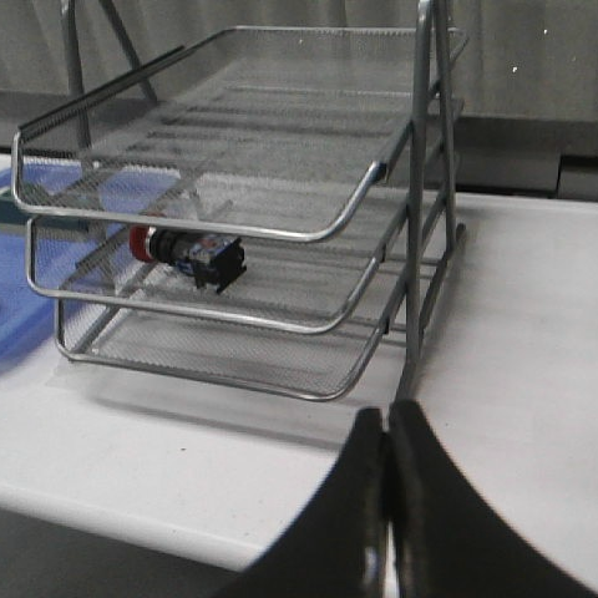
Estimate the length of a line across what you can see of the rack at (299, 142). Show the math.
Real size ≈ 34.7 cm
Opposite edges: (16, 199), (454, 199)
Size in pixels = 454 - 16 = 438 px
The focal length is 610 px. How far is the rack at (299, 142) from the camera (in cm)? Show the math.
Depth = focal length * real size / size in pixels = 610 * 34.7 / 438 = 48.3 cm
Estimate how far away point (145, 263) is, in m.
0.474
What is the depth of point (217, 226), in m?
0.369
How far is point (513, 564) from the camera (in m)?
0.064
